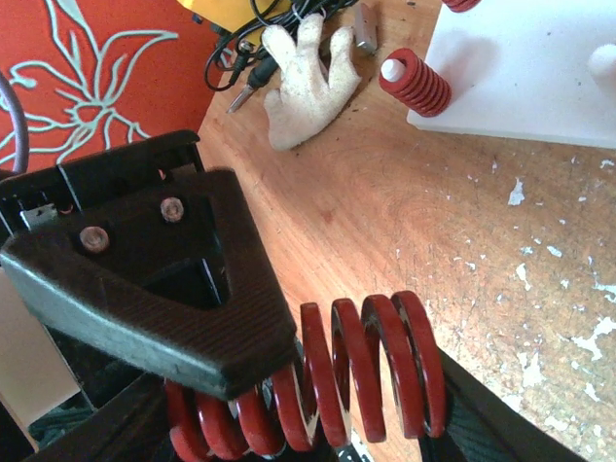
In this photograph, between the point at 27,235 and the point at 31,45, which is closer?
the point at 27,235

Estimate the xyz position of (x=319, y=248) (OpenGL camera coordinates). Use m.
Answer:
(0.012, -0.017, -0.381)

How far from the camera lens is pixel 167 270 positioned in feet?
0.352

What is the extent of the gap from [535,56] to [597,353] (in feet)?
0.599

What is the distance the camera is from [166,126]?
2.137 ft

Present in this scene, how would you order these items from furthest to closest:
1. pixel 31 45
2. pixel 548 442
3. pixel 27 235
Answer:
1. pixel 31 45
2. pixel 27 235
3. pixel 548 442

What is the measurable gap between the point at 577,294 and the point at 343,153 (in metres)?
0.228

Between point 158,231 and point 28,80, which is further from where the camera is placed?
point 28,80

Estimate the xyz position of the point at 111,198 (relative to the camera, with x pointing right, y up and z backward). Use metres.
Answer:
(-0.063, 0.010, -0.119)

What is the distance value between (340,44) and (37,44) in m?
0.427

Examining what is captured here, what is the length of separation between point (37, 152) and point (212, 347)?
0.665 metres

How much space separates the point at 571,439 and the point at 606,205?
133mm

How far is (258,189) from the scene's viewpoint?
0.475 m

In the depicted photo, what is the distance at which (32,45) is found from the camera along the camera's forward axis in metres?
0.498

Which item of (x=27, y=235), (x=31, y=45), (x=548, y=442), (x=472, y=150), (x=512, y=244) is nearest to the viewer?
(x=548, y=442)

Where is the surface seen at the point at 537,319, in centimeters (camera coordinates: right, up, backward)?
(14.2, -5.5, -23.2)

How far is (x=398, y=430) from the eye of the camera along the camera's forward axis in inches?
2.59

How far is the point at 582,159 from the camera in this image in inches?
8.87

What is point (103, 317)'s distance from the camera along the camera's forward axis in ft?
0.233

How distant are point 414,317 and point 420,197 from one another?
0.238 metres

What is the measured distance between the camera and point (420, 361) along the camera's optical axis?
7.3cm

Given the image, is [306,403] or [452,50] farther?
[452,50]

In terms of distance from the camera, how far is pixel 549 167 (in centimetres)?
23.8
